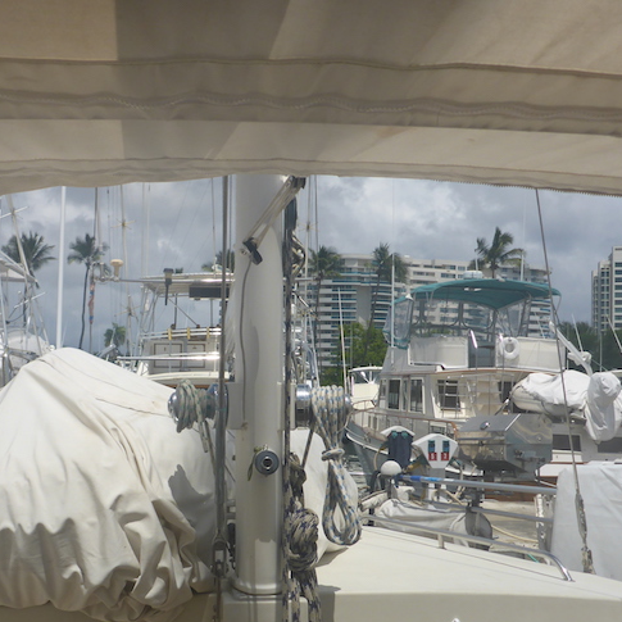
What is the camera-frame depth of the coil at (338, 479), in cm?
202.0
